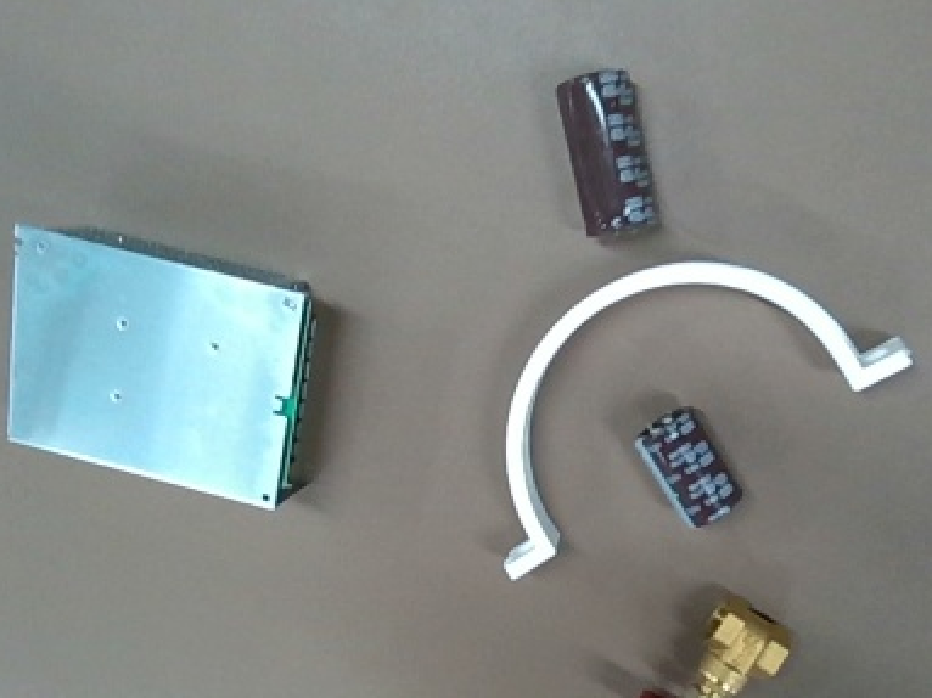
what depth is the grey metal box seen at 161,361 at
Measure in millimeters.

Maybe 407 mm.

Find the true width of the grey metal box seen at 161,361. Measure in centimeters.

Somewhere near 13.3 cm.

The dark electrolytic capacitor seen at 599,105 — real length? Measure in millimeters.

Approximately 62 mm.

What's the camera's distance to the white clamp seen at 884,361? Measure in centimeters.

Close to 38.5 cm.

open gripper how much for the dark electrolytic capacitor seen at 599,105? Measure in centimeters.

Around 2.9 cm, I'd say.

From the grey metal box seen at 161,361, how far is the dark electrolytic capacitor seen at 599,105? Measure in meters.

It's about 0.215 m.

